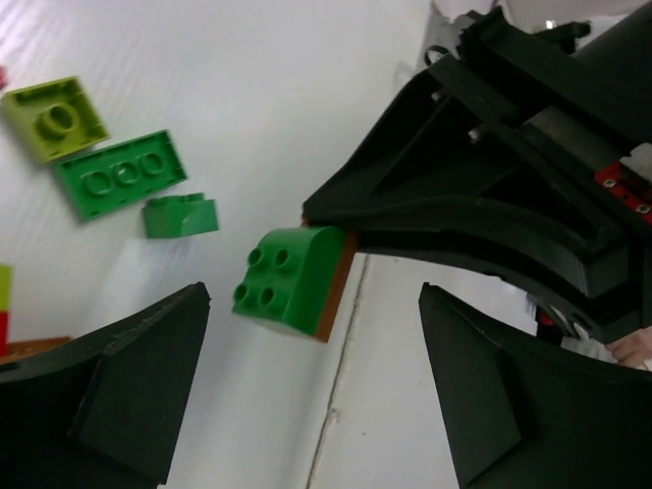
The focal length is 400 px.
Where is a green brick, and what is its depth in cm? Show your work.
Location: (53, 116)
Edges: (18, 136), (88, 98)
Size in pixels = sqrt((88 - 18)**2 + (136 - 98)**2) = 80 px
Actual size ~ 3.8 cm
Distance from the camera = focal length * actual size / size in pixels = 400 * 3.8 / 80 = 19.0 cm
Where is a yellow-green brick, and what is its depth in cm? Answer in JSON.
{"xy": [5, 270], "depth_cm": 16.5}
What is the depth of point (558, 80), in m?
0.109
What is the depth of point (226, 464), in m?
0.282
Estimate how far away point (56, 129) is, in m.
0.187
